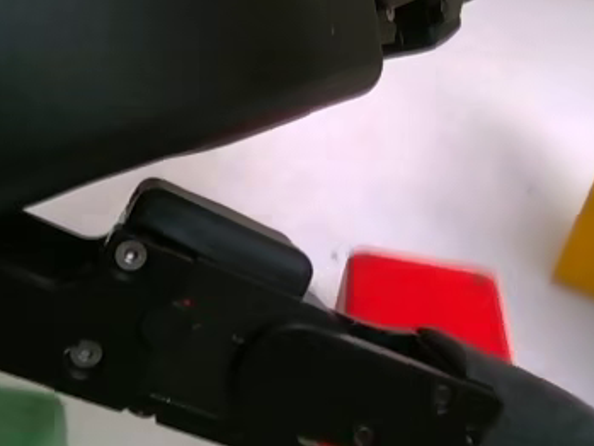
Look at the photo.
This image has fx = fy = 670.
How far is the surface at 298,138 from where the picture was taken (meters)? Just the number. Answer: 0.316
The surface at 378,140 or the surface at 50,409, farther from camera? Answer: surface at 378,140
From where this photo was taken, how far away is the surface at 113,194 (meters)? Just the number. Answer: 0.265
